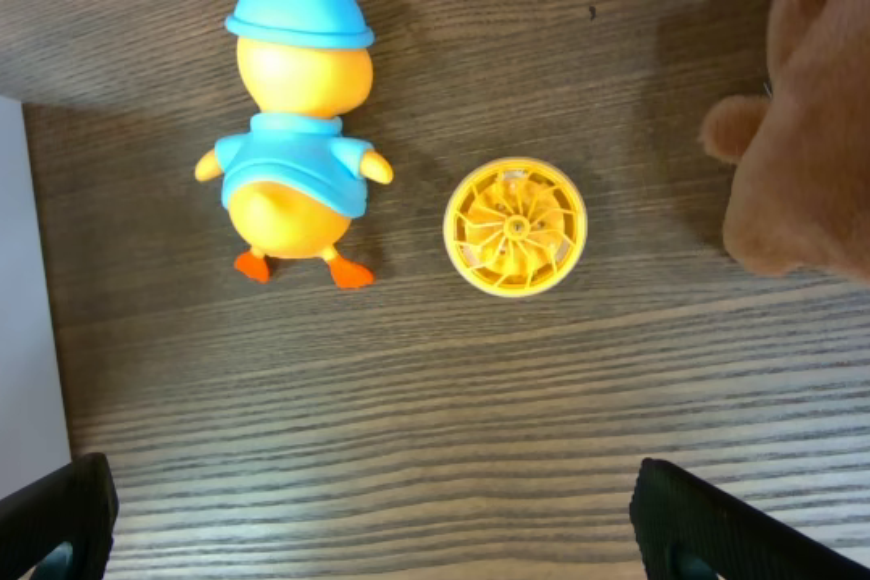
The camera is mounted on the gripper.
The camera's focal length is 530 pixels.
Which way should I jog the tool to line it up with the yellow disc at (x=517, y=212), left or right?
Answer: right
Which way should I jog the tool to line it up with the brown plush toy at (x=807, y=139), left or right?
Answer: right
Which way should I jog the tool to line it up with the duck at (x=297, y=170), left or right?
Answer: left
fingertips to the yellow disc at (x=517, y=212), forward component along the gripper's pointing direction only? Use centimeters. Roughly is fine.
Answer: 11cm
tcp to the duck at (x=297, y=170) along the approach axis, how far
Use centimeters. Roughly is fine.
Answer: 12cm
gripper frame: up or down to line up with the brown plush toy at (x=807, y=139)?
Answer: up
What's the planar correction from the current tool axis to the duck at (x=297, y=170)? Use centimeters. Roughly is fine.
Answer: left 3cm, up 3cm
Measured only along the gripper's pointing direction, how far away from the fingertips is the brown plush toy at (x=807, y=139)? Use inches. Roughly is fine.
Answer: 3in
